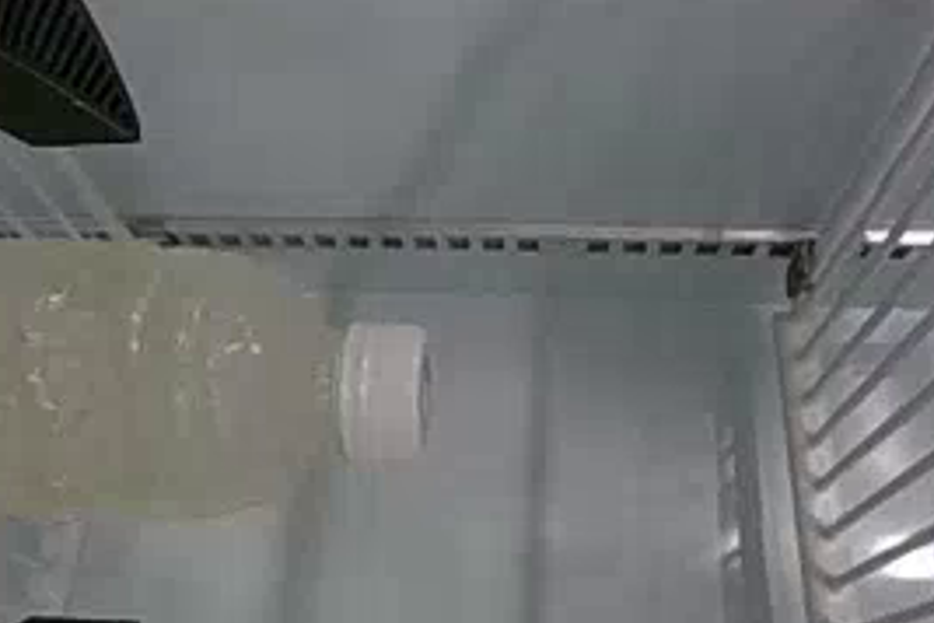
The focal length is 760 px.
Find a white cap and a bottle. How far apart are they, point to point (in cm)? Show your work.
White cap: pixel (383, 351), depth ≈ 16.2 cm
Bottle: pixel (61, 379), depth ≈ 15.2 cm
Difference across the image ≈ 6.4 cm
Depth difference = 16.2 − 15.2 = 1.0 cm
Straight-line distance = √(difference across the image² + depth difference²) = √(6.4² + 1.0²) = 6.5 cm
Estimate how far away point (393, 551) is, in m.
0.305
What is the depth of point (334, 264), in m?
0.335
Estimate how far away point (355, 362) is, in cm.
16.0
